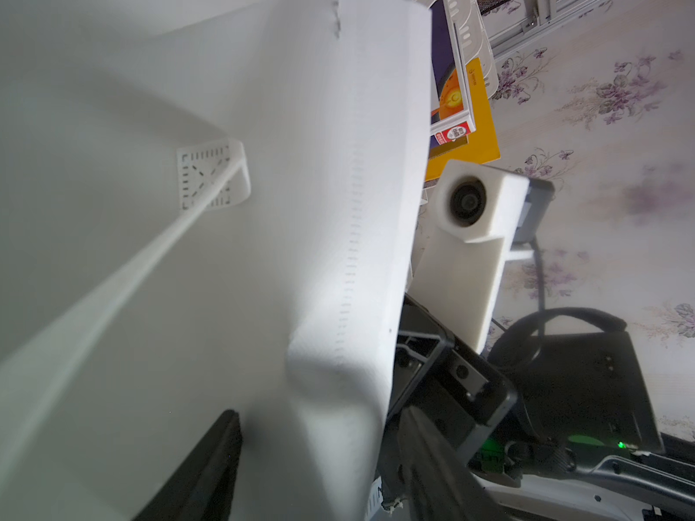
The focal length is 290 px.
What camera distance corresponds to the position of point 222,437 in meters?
0.078

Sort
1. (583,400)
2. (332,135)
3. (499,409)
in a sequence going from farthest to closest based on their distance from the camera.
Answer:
(583,400), (499,409), (332,135)

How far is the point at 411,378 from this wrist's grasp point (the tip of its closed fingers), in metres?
0.051

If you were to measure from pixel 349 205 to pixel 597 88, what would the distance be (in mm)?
870

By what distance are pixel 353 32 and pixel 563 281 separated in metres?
0.811

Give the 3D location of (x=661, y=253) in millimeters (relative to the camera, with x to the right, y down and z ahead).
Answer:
(621, -13, 635)

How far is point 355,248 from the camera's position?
83 millimetres

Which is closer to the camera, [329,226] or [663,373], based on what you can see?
[329,226]

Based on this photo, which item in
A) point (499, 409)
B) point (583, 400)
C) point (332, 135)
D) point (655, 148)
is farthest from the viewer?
point (655, 148)

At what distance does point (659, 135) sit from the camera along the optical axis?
632mm

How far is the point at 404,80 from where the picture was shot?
0.270 ft

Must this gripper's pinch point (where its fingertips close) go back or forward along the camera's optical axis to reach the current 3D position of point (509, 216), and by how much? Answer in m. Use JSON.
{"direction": "forward", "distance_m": 0.030}

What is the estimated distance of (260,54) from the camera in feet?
0.262

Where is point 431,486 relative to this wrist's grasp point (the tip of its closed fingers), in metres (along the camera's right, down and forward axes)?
(0.029, 0.004, -0.019)

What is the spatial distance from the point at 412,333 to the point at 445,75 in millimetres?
388

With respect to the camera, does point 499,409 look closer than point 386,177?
No

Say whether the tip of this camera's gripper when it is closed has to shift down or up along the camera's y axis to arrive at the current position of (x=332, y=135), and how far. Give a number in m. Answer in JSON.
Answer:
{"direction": "up", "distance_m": 0.081}

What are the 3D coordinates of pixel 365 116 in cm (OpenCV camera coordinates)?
(0.5, -3.7, 7.9)

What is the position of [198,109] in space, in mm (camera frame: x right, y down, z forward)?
(-44, -41, 82)

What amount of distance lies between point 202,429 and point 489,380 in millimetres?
114

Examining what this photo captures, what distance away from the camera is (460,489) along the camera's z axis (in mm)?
66

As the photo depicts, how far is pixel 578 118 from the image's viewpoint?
0.695 metres

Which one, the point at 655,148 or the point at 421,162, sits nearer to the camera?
the point at 421,162

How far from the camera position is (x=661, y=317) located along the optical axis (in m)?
0.637

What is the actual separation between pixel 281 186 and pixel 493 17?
85.1cm

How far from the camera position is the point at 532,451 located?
17.3 cm

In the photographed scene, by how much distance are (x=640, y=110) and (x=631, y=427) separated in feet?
2.497
